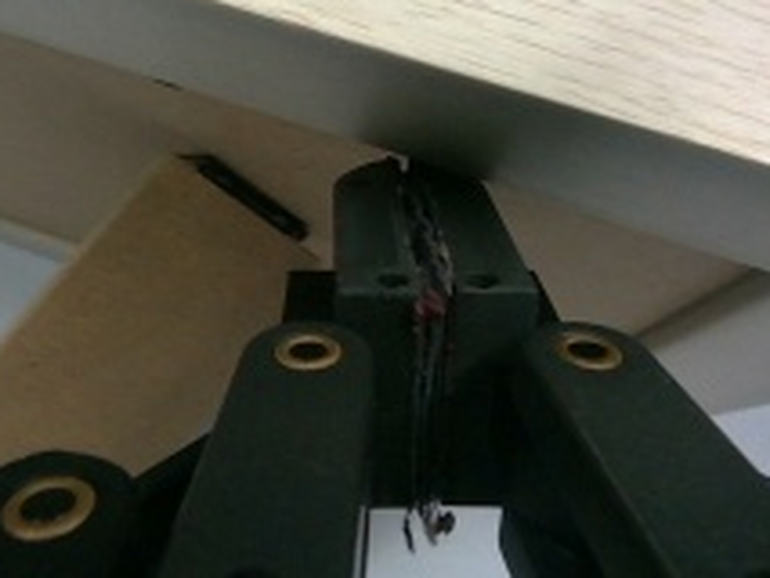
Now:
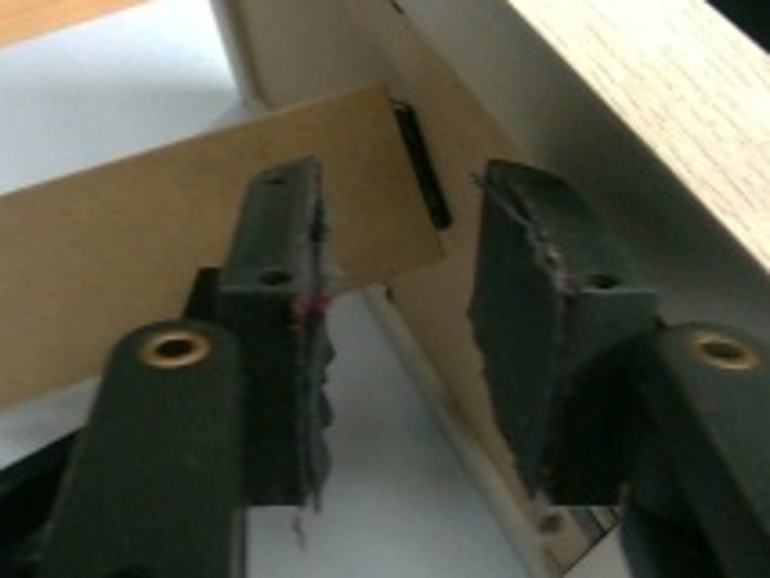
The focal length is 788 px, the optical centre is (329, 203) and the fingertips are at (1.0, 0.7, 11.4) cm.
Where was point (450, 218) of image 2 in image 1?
[306, 229]
